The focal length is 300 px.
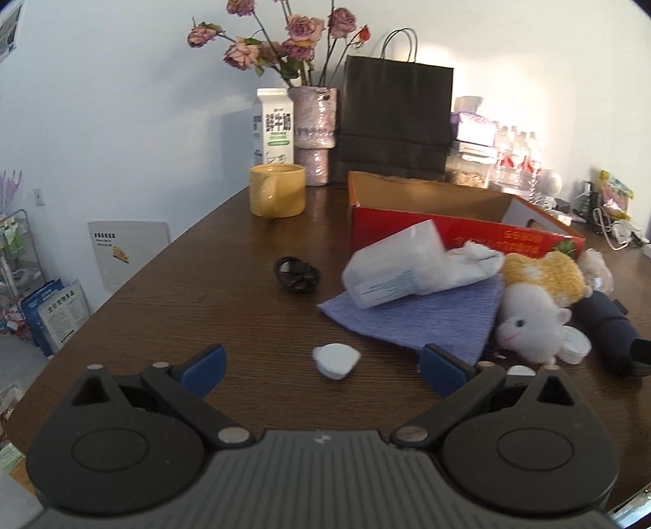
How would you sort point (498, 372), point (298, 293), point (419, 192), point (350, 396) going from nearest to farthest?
point (498, 372) < point (350, 396) < point (298, 293) < point (419, 192)

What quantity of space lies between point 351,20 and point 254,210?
443mm

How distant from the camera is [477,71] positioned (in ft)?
1.992

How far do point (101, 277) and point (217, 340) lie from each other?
1.206m

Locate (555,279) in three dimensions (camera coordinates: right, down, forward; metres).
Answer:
(0.215, 0.007, 0.222)

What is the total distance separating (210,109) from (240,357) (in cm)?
78.4

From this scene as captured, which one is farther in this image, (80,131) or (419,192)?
(80,131)

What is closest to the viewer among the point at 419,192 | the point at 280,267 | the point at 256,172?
the point at 280,267

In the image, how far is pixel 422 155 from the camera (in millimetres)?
638

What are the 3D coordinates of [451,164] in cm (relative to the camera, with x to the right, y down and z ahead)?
(30.3, -25.5, 64.4)

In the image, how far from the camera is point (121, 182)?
85.9 cm

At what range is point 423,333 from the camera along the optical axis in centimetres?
21.1

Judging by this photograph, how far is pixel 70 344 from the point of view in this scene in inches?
7.73

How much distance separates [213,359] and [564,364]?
0.909 ft

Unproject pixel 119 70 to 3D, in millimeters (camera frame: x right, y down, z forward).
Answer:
(-677, -670, 670)

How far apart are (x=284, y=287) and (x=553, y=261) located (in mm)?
271

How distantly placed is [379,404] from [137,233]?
3.469 feet

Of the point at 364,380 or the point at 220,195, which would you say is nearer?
the point at 364,380

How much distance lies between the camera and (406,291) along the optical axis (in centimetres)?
23.9

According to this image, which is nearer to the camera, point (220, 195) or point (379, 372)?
point (379, 372)

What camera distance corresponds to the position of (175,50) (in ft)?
2.123

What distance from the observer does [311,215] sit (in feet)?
1.670

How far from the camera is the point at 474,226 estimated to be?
0.303 m
